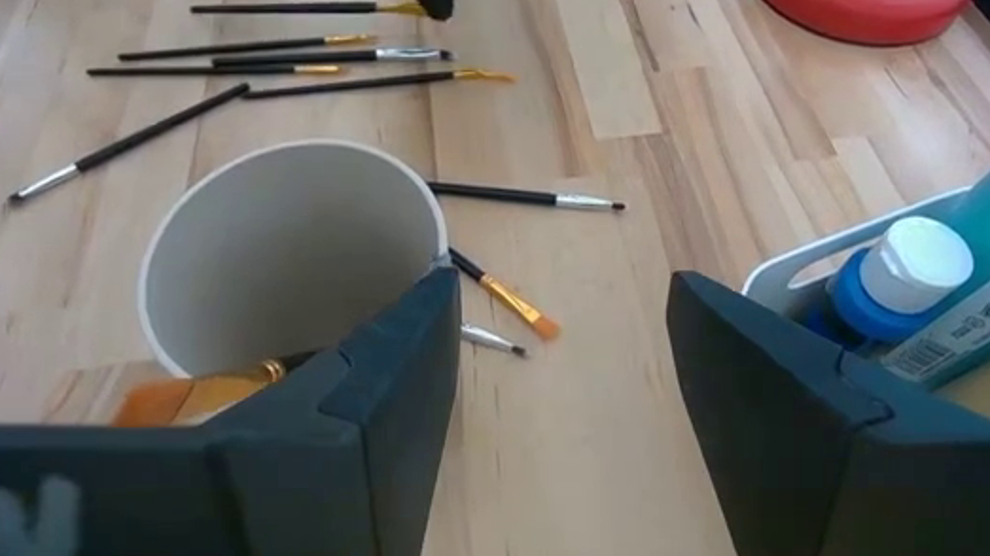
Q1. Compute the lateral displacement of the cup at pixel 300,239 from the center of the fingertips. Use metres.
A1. 0.089 metres left

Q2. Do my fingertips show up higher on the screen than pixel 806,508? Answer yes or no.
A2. Yes

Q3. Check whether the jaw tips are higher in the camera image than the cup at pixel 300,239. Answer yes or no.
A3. No

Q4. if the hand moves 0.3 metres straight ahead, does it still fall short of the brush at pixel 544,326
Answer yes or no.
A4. No

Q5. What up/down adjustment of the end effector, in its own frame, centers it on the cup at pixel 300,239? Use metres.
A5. 0.027 metres down

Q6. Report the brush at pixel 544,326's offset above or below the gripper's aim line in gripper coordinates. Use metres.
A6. 0.091 metres down

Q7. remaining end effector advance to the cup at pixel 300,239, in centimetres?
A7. ~11.2 centimetres

